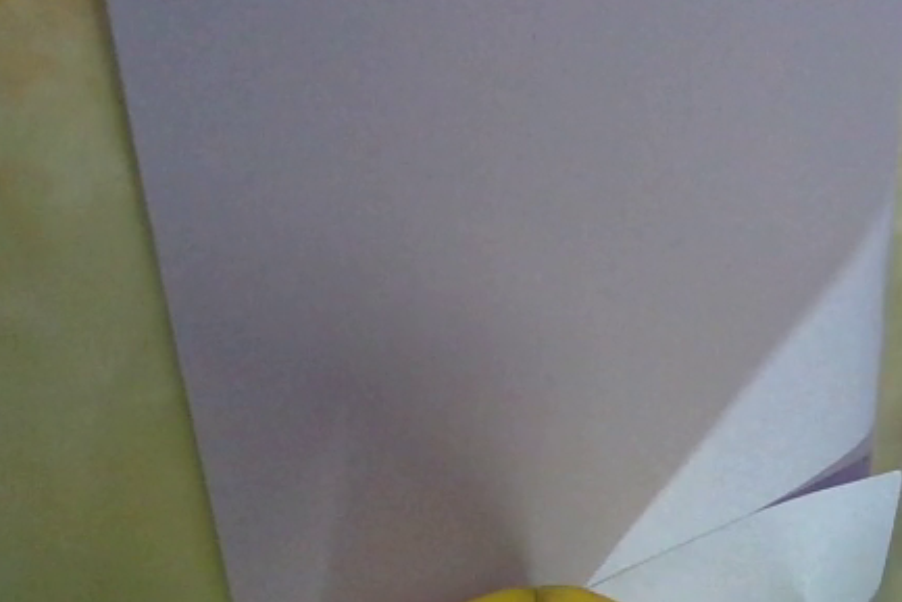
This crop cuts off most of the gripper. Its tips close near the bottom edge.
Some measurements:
How far must the fingertips go to be at the paper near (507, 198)? Roughly is fine. Answer in a sentence. The paper lies roughly 4 centimetres from the fingertips.
